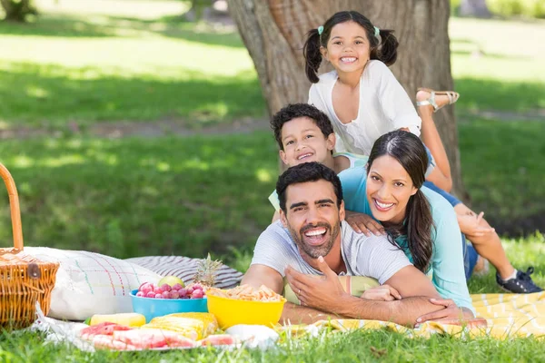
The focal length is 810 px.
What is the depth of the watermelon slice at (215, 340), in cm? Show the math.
Endpoints: (199, 341), (235, 339)
Actual span: about 15.1 cm
Span in pixels = sqrt((235 - 199)^2 + (341 - 339)^2) = 36 px
Depth = focal length * actual span / span in pixels = 810 * 15.1 / 36 = 339.8 cm
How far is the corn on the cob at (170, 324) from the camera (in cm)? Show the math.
Endpoints: (145, 324), (203, 337)
Actual span: about 25.7 cm
Span in pixels = sqrt((203 - 145)^2 + (337 - 324)^2) = 59 px
Depth = focal length * actual span / span in pixels = 810 * 25.7 / 59 = 352.8 cm
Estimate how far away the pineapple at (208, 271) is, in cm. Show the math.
Endpoints: (209, 252), (196, 283)
Actual span: about 17.1 cm
Span in pixels = sqrt((209 - 196)^2 + (283 - 252)^2) = 34 px
Depth = focal length * actual span / span in pixels = 810 * 17.1 / 34 = 407.4 cm
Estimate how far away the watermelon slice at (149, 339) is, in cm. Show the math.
Endpoints: (113, 339), (192, 339)
Actual span: about 32.5 cm
Span in pixels = 192 - 113 = 79 px
Depth = focal length * actual span / span in pixels = 810 * 32.5 / 79 = 333.2 cm
